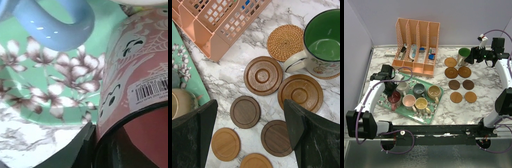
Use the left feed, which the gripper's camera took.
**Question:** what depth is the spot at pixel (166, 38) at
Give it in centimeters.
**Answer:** The camera is 13.7 cm from the spot at pixel (166, 38).

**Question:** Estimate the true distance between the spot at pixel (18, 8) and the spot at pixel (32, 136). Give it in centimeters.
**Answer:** I get 21.3 cm.

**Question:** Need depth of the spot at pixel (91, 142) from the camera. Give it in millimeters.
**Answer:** Roughly 121 mm.

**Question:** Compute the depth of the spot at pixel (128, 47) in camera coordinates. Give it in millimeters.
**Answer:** Roughly 148 mm.

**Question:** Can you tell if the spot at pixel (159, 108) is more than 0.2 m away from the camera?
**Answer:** no

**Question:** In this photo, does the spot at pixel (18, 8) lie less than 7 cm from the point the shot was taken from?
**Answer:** no

